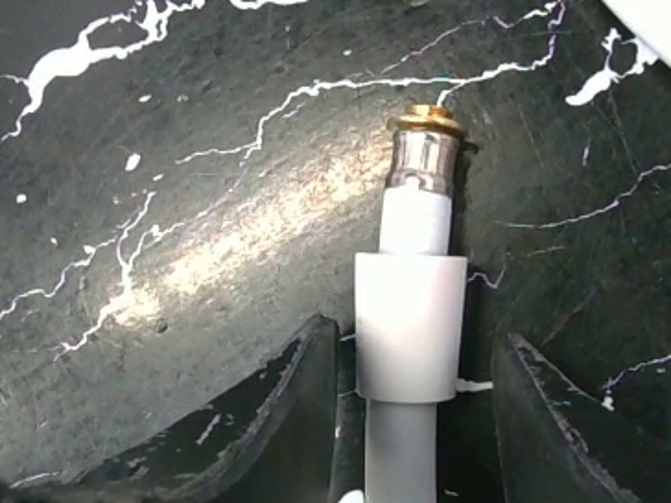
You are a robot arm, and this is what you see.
[request] Which is farther away in this picture, the point at [306, 343] or the point at [24, 87]?
[reply] the point at [24, 87]
[request] hey which is further back, the point at [415, 363] or the point at [452, 19]
[reply] the point at [452, 19]
[request] So how far away from us is the point at [601, 481] in this picture?
[reply] approx. 7.1 cm
[request] Is it more than 12 cm from the camera to the point at [111, 61]? (Y/N)
[reply] Y
[request] Tell me the distance from the camera to the point at [83, 328].
[reply] approx. 17.6 cm
[request] Distance from the point at [111, 61] to the point at [415, 363]?
[reply] approx. 10.5 cm
